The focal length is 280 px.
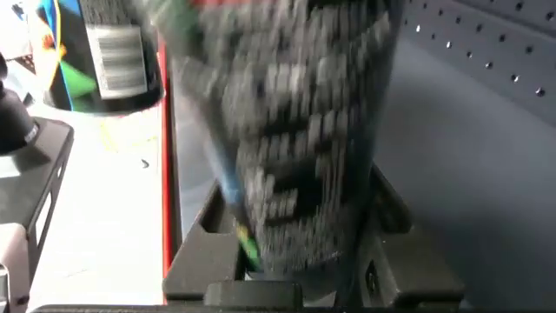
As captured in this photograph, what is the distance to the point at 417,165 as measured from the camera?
0.734 ft

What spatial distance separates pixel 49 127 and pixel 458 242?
53.9cm

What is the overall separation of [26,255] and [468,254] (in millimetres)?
427

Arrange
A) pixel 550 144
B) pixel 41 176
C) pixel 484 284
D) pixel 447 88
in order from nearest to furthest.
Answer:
1. pixel 484 284
2. pixel 550 144
3. pixel 447 88
4. pixel 41 176

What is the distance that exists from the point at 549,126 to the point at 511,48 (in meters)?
0.074

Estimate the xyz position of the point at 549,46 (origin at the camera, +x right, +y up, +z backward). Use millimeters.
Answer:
(213, 86, -220)

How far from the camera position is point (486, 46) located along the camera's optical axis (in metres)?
0.268

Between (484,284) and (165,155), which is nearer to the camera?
(484,284)

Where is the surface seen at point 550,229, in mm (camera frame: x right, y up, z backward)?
(169, -44, -174)

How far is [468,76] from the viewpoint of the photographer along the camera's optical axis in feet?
0.966

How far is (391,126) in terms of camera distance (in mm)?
264

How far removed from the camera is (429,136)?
0.251 meters

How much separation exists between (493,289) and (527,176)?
0.104 metres

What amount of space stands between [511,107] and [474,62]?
58 millimetres

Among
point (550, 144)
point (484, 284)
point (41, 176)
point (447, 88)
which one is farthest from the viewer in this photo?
point (41, 176)

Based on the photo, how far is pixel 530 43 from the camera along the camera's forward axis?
0.763ft

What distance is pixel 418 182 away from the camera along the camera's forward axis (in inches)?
8.28

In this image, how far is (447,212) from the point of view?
18.9cm

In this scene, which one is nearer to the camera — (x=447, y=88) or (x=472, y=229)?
(x=472, y=229)

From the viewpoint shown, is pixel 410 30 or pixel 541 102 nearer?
pixel 541 102

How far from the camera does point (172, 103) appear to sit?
0.302 m

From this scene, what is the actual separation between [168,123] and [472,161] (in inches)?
10.61

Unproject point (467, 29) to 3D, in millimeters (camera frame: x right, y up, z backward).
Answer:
(192, 128, -282)
